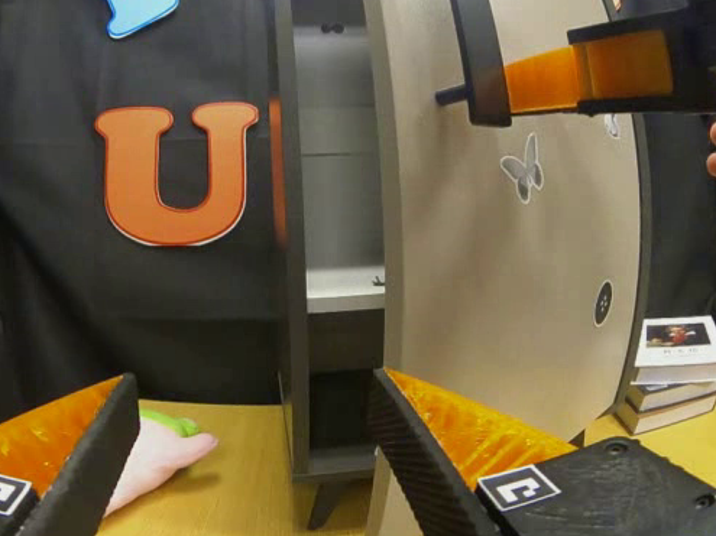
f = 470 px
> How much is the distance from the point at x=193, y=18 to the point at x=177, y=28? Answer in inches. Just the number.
1.5
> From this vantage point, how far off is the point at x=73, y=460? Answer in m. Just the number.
0.087
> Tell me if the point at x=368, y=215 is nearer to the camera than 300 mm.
no
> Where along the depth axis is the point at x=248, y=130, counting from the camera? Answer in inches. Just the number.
28.9
